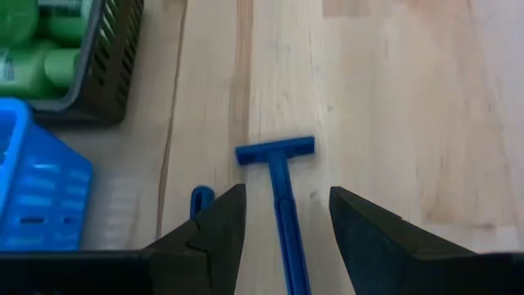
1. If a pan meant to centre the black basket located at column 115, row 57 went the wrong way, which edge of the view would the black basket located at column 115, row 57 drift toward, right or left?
Left
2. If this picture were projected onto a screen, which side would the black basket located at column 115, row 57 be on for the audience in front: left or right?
Left
